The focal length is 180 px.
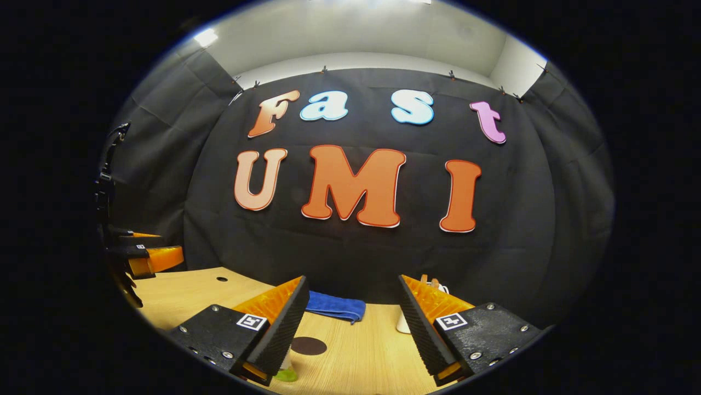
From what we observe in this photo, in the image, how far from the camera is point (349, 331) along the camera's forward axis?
401 millimetres

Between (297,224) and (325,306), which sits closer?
(325,306)

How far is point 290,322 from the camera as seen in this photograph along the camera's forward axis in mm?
84

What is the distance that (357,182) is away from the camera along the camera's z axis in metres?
0.626

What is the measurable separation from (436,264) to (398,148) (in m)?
0.511

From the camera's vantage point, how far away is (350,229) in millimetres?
612

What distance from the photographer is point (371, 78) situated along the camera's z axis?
0.735 meters

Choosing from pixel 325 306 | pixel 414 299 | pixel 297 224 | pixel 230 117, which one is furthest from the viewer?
pixel 230 117

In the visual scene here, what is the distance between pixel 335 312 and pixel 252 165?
0.780 metres

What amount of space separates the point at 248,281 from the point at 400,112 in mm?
1086

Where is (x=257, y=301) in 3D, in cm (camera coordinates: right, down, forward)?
(-6.6, 7.8, 9.0)

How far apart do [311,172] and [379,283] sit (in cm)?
54.8

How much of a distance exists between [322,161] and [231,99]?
3.903 feet

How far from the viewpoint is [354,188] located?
24.55 inches

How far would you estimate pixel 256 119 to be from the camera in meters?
0.792

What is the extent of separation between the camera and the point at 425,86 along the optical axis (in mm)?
673

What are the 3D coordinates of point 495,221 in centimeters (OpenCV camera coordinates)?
(56.1, 8.8, 51.9)

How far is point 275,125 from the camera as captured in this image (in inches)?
29.63

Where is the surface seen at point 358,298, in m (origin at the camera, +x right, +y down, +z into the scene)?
(0.022, 0.435, 0.609)

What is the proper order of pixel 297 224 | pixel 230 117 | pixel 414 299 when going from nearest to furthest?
pixel 414 299
pixel 297 224
pixel 230 117

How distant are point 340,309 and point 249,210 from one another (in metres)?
0.584

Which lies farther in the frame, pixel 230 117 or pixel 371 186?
pixel 230 117
